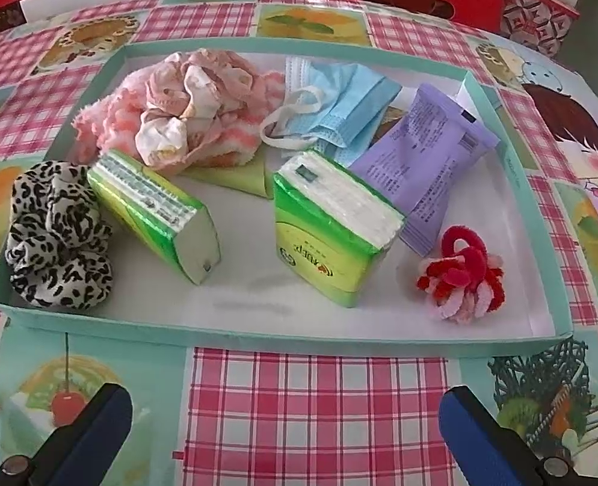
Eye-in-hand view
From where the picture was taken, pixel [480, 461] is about 7 cm away.
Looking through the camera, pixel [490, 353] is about 16 cm away.
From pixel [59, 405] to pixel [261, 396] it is 10 cm.
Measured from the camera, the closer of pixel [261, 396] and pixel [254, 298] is pixel [261, 396].
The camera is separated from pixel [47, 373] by 14 cm.
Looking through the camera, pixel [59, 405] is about 13 cm away.
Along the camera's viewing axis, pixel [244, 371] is 15 cm out.
